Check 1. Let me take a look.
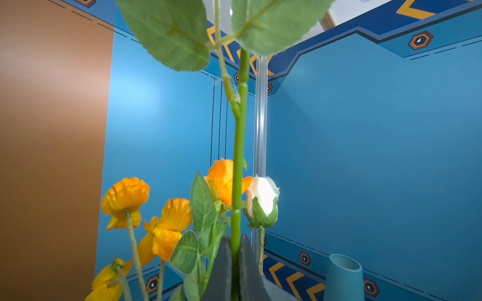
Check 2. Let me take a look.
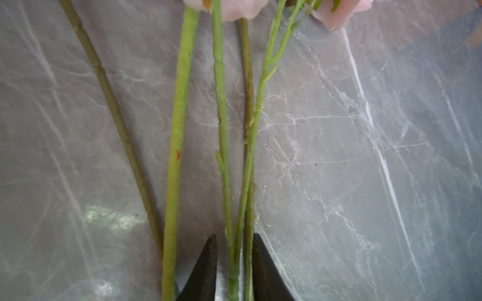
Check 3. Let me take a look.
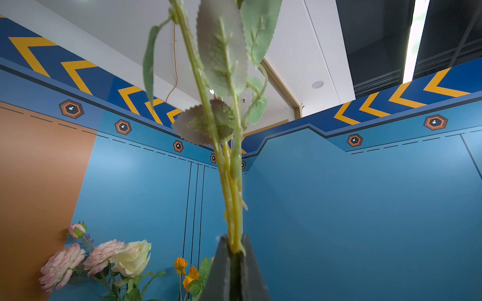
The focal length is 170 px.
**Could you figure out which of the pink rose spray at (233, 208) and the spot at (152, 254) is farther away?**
the spot at (152, 254)

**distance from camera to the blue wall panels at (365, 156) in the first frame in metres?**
around 0.54 m

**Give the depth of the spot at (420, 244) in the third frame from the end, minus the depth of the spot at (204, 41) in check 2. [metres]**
0.34 m

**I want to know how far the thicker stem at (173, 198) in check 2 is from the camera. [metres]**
around 0.08 m

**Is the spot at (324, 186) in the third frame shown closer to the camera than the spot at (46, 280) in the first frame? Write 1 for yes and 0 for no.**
0

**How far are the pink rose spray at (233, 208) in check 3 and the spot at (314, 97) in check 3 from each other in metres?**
around 2.67 m

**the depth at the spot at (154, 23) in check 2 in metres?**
around 0.10 m

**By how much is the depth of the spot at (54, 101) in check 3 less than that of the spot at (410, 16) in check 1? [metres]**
0.08 m

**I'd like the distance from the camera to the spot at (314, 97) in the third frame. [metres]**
around 2.40 m

